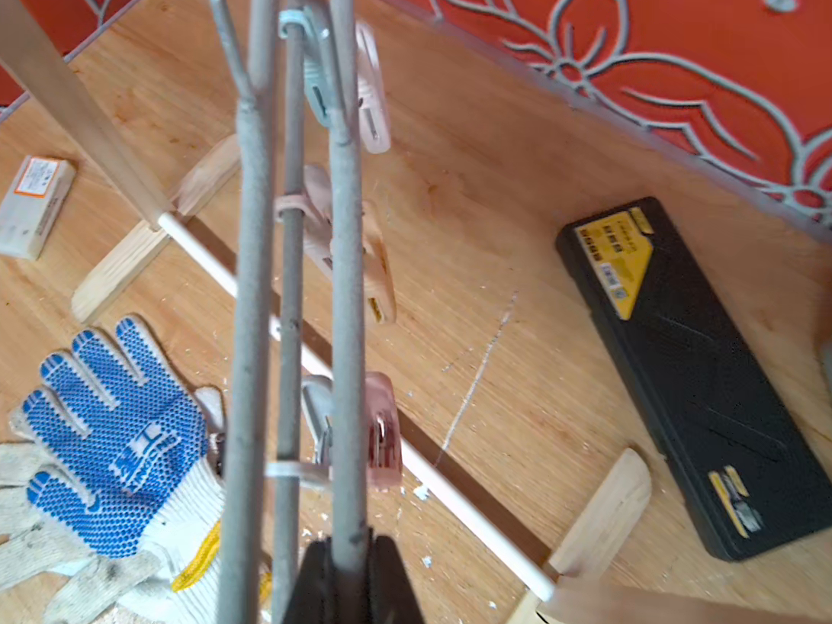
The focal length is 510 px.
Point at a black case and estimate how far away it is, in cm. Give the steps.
Position in the image: (750, 474)
Endpoints: (637, 407), (749, 351)
Span in the image = √((749 - 637)² + (407 - 351)²) = 125 px
Real span ≈ 9.2 cm
Depth = focal length × real span / span in the image = 510 × 9.2 / 125 = 37.5 cm
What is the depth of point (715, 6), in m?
0.394
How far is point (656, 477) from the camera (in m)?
0.377
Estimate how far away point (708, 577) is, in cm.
35.2
